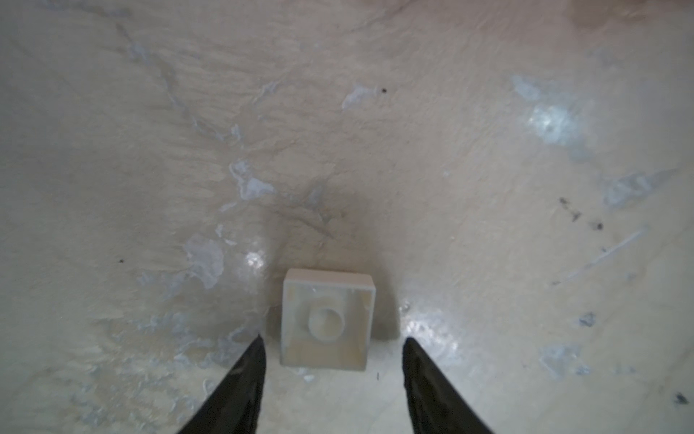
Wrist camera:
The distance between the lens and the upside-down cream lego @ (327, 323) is 3 inches.
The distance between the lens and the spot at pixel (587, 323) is 4 inches.
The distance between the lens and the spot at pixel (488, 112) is 3 inches.
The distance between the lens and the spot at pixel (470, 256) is 4 inches.
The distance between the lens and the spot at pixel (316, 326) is 3 inches.
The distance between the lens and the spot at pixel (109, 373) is 4 inches.
